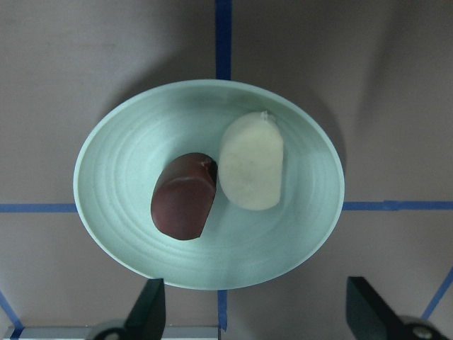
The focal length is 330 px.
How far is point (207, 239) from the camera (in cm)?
31.6
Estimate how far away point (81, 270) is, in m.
0.37
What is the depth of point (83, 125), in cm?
26.4
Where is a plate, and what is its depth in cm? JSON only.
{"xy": [245, 248], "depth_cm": 31.2}
